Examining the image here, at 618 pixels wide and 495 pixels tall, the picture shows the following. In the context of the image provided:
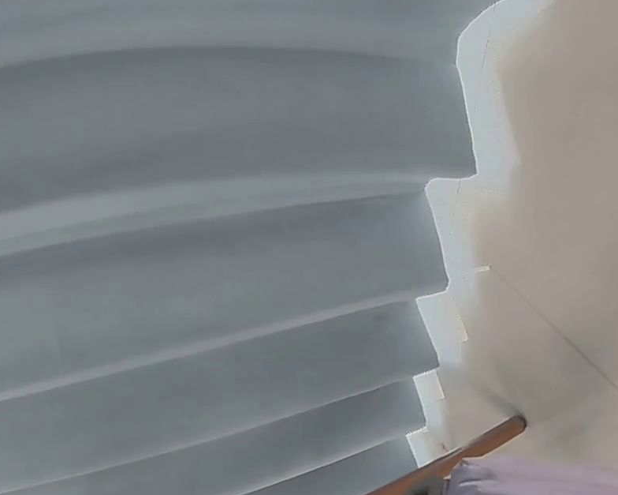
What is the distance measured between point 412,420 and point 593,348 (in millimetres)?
492

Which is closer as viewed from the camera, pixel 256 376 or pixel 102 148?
pixel 102 148

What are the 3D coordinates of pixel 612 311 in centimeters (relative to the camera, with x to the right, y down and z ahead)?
(28.8, 6.2, 31.7)

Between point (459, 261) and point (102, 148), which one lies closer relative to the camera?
point (102, 148)

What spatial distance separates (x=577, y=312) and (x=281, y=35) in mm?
428

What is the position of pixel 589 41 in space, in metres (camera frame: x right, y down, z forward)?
(0.242, -0.200, 0.292)

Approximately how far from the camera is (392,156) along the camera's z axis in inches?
17.33

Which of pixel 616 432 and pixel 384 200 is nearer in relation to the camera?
pixel 616 432

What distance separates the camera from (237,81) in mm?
413

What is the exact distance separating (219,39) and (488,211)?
369 millimetres

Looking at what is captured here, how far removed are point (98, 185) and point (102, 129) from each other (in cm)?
5.6

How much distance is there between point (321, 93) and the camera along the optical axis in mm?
431

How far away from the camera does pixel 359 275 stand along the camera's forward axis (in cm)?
54.1

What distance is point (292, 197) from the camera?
1.689ft

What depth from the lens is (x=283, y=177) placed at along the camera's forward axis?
40.6cm

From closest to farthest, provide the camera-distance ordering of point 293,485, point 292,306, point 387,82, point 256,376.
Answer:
point 387,82 → point 292,306 → point 256,376 → point 293,485

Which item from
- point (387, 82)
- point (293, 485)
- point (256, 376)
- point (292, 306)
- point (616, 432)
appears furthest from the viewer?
point (293, 485)

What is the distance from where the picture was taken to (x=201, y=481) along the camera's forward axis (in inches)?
26.77

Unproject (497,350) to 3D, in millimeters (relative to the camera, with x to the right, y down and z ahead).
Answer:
(256, 147, 517)

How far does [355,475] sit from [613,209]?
0.779m

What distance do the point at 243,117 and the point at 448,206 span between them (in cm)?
31.9

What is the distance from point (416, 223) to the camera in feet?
1.883

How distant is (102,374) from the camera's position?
47.7 cm
